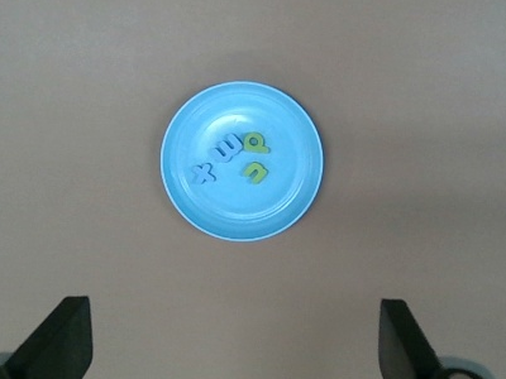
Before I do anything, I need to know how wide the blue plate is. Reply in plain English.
Probably around 0.198 metres.
